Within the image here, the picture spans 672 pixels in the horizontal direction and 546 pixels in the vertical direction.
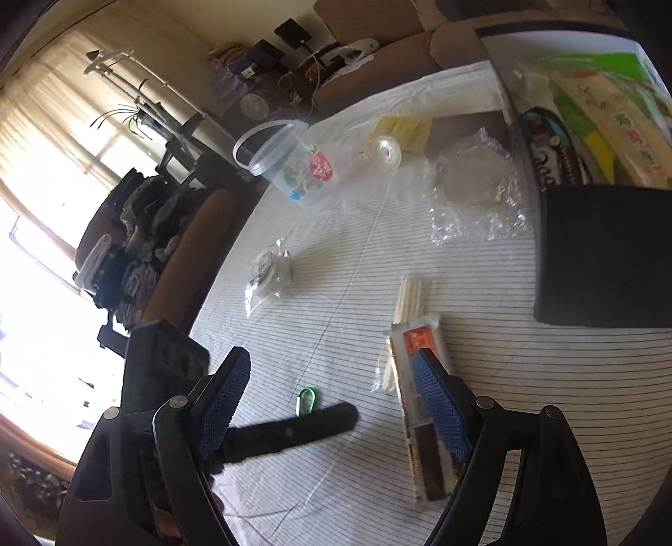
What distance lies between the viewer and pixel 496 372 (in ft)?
0.451

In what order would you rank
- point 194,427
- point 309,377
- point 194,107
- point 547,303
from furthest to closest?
point 194,107 → point 309,377 → point 547,303 → point 194,427

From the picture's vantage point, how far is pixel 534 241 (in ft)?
0.519

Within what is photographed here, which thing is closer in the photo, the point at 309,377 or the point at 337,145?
the point at 309,377

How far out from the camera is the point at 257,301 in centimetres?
36.1

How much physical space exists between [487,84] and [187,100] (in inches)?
54.77

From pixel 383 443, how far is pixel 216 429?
13.5cm

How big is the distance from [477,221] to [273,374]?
0.255 meters

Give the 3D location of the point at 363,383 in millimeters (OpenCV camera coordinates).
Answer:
(27, 86, 198)

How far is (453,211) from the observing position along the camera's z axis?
196 mm

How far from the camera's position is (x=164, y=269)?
0.869 meters

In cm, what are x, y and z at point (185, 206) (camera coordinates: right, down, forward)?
(-62.7, -31.1, 96.5)

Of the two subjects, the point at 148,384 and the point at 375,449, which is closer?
the point at 148,384

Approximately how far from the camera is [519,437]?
0.175 feet

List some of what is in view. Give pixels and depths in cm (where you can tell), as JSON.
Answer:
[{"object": "tape roll", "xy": [387, 151], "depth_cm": 31.3}, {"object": "carabiner", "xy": [309, 399], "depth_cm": 22.0}, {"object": "black box", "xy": [605, 256]}, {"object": "crumpled clear bag", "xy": [475, 185]}, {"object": "packet", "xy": [420, 403]}, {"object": "clear handled tub", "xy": [294, 164]}]

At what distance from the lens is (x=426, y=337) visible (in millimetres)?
162

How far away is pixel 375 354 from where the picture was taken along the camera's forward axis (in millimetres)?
205

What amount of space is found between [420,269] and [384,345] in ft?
0.242
